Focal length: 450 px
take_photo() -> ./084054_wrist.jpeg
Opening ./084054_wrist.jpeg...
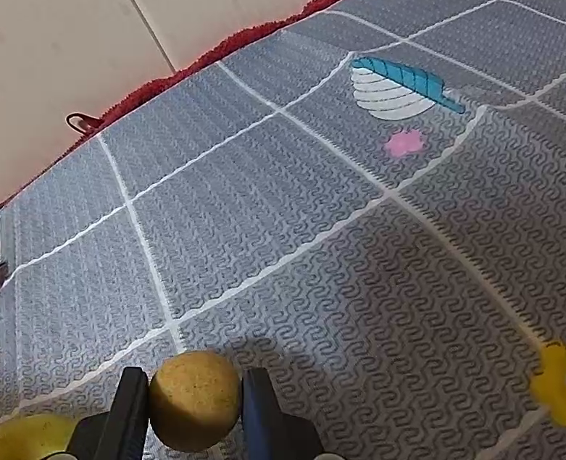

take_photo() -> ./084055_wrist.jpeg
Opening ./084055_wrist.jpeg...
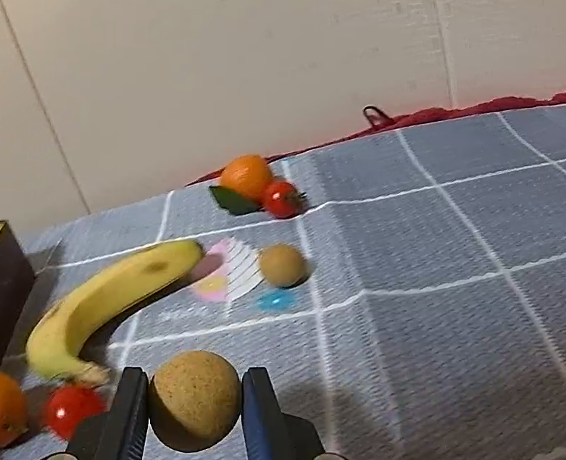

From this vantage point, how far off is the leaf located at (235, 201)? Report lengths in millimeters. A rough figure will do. 327 millimeters
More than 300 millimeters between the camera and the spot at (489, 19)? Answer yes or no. yes
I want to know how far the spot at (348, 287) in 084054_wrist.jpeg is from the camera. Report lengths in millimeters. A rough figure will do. 163 millimeters
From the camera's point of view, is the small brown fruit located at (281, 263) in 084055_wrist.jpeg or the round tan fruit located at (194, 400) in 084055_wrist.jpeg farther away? the small brown fruit
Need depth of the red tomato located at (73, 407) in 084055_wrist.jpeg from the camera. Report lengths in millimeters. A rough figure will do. 169 millimeters
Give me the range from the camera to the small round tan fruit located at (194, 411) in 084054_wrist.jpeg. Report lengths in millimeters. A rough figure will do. 106 millimeters
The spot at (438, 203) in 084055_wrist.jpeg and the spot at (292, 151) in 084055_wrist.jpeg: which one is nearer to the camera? the spot at (438, 203) in 084055_wrist.jpeg
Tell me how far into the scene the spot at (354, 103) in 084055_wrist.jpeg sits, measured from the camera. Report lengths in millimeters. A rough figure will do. 419 millimeters
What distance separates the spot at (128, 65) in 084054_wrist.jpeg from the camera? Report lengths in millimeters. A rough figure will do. 338 millimeters
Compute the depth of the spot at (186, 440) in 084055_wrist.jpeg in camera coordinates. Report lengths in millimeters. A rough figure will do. 105 millimeters
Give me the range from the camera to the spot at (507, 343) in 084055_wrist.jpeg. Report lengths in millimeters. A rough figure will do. 180 millimeters
